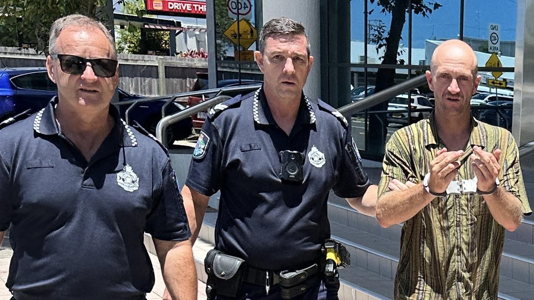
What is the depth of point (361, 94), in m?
10.578
